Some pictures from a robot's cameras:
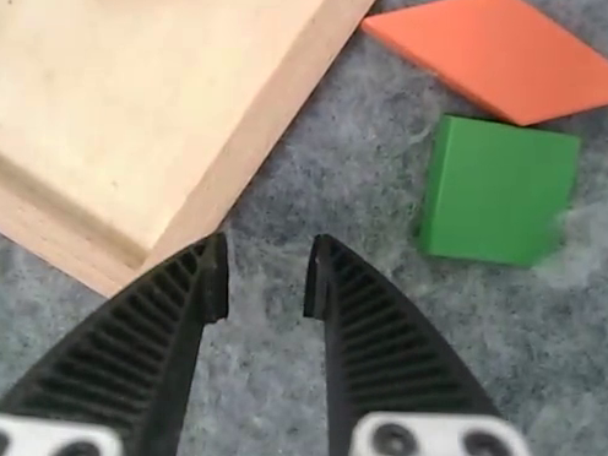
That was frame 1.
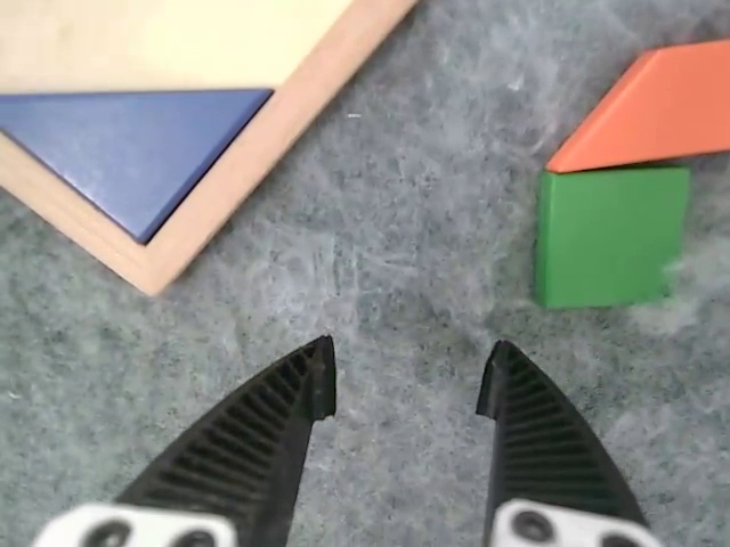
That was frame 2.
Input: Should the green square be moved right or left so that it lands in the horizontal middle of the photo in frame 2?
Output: Left
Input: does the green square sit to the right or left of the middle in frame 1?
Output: Right
